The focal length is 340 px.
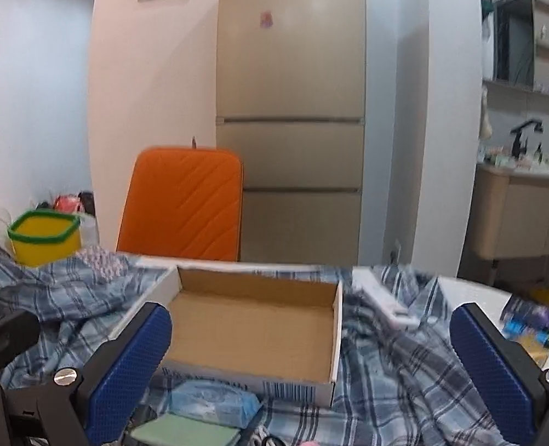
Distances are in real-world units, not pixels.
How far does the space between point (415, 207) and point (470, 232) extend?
0.364 meters

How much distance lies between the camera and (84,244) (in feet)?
7.590

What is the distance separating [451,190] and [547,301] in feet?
3.874

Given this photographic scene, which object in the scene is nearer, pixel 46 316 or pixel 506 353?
pixel 506 353

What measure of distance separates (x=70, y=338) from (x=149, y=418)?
0.169 m

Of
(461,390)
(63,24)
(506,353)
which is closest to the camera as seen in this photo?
(506,353)

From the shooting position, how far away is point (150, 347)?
0.094 meters

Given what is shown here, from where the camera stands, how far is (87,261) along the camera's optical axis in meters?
0.512

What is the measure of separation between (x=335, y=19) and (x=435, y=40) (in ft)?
1.335

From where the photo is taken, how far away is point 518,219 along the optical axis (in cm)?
120.6

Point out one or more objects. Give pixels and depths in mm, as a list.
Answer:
- blue plaid cloth (421, 386): 287 mm
- blue tissue pack (213, 405): 261 mm
- open empty cardboard box (257, 331): 409 mm

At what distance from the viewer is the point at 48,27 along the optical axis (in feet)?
7.536

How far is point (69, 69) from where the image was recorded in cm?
273.6

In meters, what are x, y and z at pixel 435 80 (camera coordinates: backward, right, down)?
(-1.085, 0.601, -0.538)

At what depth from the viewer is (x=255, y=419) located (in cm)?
27.6

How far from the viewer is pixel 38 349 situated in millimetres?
321

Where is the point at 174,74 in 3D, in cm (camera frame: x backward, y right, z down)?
(-157.0, -53.4, -75.3)

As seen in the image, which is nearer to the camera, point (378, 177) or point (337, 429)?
point (337, 429)
